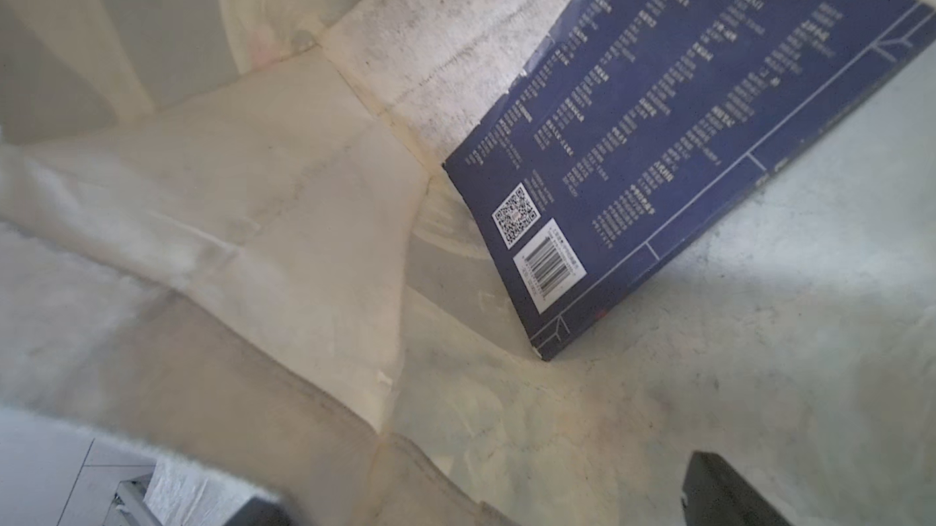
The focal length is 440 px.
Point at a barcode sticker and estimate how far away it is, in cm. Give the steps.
Position in the image: (551, 266)
Endpoints: (530, 240), (563, 293)
Span in the image = sqrt((563 - 530)^2 + (293 - 240)^2) = 62 px
Physical span: about 2.7 cm
Distance from the camera = focal length * physical span / span in the image = 440 * 2.7 / 62 = 19.2 cm
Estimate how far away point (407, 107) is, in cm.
23.4
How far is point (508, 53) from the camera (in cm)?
21.6
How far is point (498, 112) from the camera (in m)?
0.222
